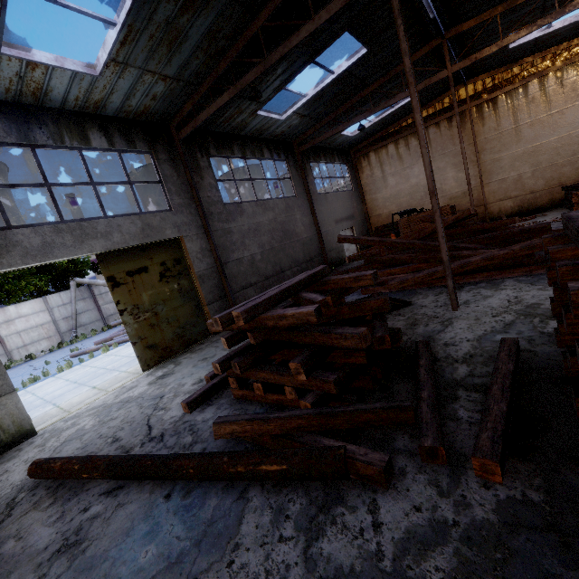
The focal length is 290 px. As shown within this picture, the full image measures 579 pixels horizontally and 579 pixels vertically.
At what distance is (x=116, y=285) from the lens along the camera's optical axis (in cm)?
880

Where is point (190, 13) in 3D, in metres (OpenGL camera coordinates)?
(-2.31, 6.43, -6.74)

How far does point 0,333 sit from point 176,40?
2137 centimetres

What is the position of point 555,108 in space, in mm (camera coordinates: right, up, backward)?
(14682, 9996, -15953)

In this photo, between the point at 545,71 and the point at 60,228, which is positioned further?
the point at 545,71

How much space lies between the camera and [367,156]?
22312 millimetres

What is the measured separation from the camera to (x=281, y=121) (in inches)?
542

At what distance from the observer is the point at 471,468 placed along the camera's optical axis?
2973 millimetres

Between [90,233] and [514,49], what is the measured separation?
20820 millimetres

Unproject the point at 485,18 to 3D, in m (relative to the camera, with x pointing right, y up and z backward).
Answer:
(7.27, 10.06, -10.75)

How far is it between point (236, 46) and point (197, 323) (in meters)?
8.73

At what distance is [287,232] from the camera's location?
1533 centimetres

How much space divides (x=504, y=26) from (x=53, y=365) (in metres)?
26.1

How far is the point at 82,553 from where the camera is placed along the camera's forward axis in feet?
10.9

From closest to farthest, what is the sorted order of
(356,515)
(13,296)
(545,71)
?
(356,515) < (545,71) < (13,296)

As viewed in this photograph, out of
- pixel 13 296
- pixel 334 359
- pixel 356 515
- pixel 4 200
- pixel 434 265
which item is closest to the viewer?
pixel 356 515

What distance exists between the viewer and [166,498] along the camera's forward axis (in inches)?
148

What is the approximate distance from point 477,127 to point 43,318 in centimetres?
3153

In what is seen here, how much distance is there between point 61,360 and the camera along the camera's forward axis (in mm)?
15531

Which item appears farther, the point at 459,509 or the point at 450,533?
the point at 459,509

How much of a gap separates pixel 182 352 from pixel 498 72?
22.5 metres

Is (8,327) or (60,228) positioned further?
(8,327)

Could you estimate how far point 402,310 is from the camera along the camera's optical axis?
26.0 feet
